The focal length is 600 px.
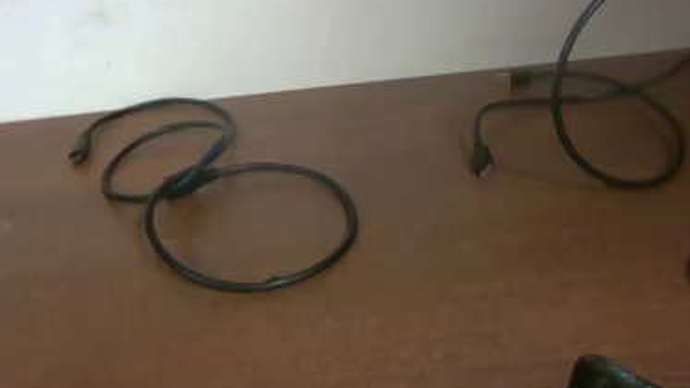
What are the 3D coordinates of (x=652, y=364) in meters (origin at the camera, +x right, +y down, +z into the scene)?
(0.155, 0.087, 0.327)

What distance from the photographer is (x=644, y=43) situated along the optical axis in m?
0.695

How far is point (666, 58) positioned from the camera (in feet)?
2.261

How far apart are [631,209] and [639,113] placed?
0.168 meters

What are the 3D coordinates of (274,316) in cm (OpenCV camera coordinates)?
(-4.2, 7.2, 35.2)

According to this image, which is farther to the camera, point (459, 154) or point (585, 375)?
point (459, 154)

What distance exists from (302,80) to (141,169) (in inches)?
8.15

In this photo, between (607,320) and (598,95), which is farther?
(598,95)

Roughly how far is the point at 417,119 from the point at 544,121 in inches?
4.45

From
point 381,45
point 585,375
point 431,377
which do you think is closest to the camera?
point 585,375

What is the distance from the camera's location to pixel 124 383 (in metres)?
0.308

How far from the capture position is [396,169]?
0.494 metres

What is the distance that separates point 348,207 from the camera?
44.4 cm

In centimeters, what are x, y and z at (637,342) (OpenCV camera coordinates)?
(15.4, 7.9, 34.0)

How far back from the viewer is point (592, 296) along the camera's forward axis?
0.370 meters

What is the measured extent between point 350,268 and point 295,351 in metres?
0.077

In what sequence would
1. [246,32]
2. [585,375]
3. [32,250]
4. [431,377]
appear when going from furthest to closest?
[246,32] > [32,250] > [431,377] > [585,375]

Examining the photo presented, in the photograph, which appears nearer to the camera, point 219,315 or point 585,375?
point 585,375

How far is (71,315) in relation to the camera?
350 millimetres

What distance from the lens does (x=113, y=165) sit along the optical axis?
498 millimetres

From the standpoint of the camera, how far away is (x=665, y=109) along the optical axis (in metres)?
0.575

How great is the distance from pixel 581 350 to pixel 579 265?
7.3 cm

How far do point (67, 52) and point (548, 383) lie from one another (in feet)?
1.639
